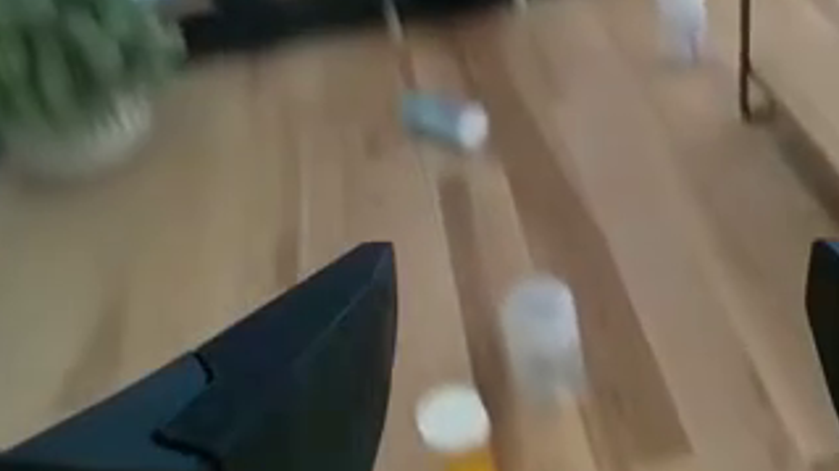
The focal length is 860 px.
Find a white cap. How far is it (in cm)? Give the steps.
Pixel: (451, 414)
Endpoints: (419, 430), (484, 408)
Apparent span = √((484 − 419)² + (430 − 408)²) = 69 px
Real span ≈ 2.6 cm
Depth = focal length × real span / apparent span = 860 × 2.6 / 69 = 32.4 cm
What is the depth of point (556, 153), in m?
0.56
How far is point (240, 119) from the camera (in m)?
0.63
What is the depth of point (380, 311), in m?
0.09
